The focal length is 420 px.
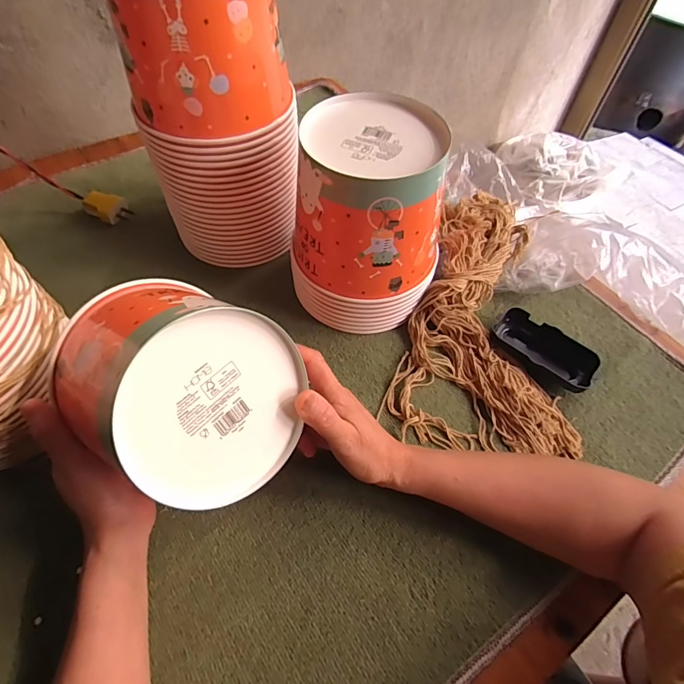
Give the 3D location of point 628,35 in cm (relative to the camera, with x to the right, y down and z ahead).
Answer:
(79.9, -85.5, 116.4)

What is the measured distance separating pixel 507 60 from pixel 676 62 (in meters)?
1.649

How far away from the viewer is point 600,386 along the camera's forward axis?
1.447 feet

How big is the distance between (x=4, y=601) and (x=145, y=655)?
0.134 m

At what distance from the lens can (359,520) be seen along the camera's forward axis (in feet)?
1.218

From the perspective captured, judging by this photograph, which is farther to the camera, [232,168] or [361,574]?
[232,168]

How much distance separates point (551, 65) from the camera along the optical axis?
1.175 m

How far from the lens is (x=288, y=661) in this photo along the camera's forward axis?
0.318 meters

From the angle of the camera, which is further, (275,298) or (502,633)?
(275,298)

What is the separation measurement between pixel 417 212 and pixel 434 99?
840mm

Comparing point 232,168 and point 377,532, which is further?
point 232,168

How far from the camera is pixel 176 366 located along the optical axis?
0.257 metres

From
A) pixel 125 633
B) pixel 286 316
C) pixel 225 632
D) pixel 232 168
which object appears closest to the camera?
pixel 125 633

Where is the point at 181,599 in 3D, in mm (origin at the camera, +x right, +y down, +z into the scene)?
(-129, 207, 337)

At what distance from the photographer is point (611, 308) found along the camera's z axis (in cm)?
50.4

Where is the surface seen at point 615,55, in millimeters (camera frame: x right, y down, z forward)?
(793, -833, 1214)

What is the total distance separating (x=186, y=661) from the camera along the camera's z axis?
0.316 m

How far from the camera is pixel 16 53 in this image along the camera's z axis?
1.790ft

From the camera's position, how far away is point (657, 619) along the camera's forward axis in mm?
275

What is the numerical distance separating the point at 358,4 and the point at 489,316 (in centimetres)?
65.0

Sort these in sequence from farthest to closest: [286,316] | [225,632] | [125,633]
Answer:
[286,316] > [225,632] > [125,633]

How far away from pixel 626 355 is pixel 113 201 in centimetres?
65.6

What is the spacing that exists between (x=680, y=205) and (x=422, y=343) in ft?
7.277
